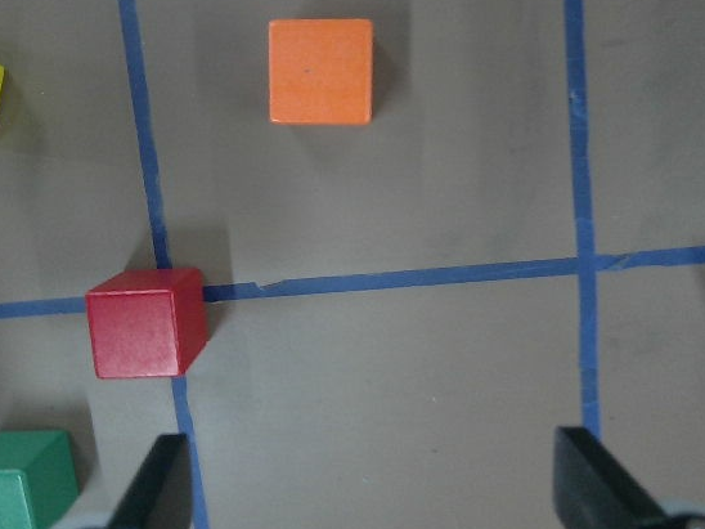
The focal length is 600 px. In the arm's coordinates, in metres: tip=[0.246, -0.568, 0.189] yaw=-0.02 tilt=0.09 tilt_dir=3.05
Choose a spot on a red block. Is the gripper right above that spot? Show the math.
Red block: at (146, 314)
Going straight down, the gripper lands at: (374, 291)
Error right in the picture ≈ -0.118 m
Error up in the picture ≈ 0.000 m
Picture right, in the arm's axes = (cos(yaw), sin(yaw)) = (cos(-0.02), sin(-0.02)) = (1.000, -0.020)
Picture up, in the arm's axes = (-sin(yaw), cos(yaw)) = (0.020, 1.000)
Move = error right × picture right + error up × picture up = -0.118 × (1.000, -0.020) + 0.000 × (0.020, 1.000) = (-0.118, 0.002) m
Target = tip + move = (0.246, -0.568) + (-0.118, 0.002) = (0.128, -0.566) m
Length of the move = √((-0.118)² + 0.002²) = 0.118 m
Lined up (within 0.02 m)? 0.118 ≥ 0.02, so no
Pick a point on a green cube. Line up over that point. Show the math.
Green cube: at (10, 491)
Going straight down, the gripper lands at: (374, 291)
Error right in the picture ≈ -0.206 m
Error up in the picture ≈ -0.104 m
Picture right, in the arm's axes = (cos(yaw), sin(yaw)) = (cos(-0.02), sin(-0.02)) = (1.000, -0.020)
Picture up, in the arm's axes = (-sin(yaw), cos(yaw)) = (0.020, 1.000)
Move = error right × picture right + error up × picture up = -0.206 × (1.000, -0.020) + (-0.104) × (0.020, 1.000) = (-0.208, -0.100) m
Target = tip + move = (0.246, -0.568) + (-0.208, -0.100) = (0.038, -0.668) m
Length of the move = √((-0.208)² + (-0.100)²) = 0.231 m
Lined up before moving (within 0.02 m)? 0.231 ≥ 0.02, so no
